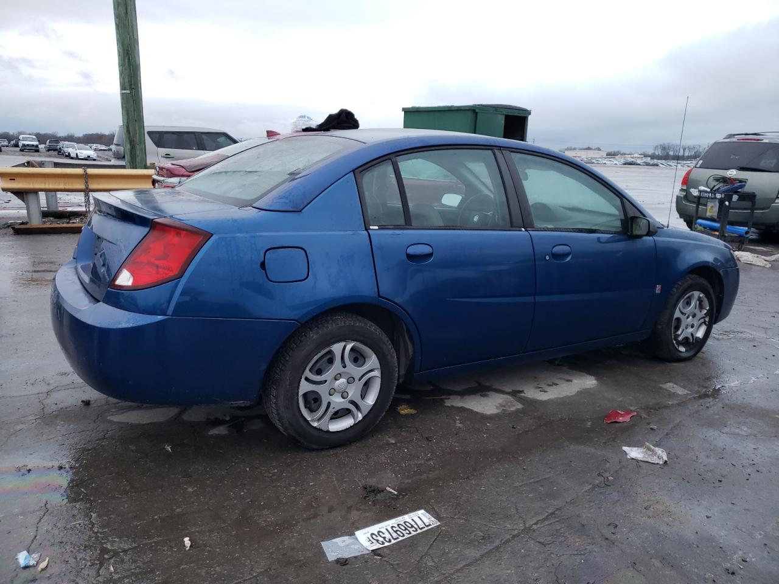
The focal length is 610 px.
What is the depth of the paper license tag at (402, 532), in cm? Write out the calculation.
Endpoints: (359, 543), (434, 517)
Real span ≈ 32.7 cm
Apparent span = √((434 − 359)² + (543 − 517)²) = 79 px
Depth = focal length × real span / apparent span = 610 × 32.7 / 79 = 252.5 cm
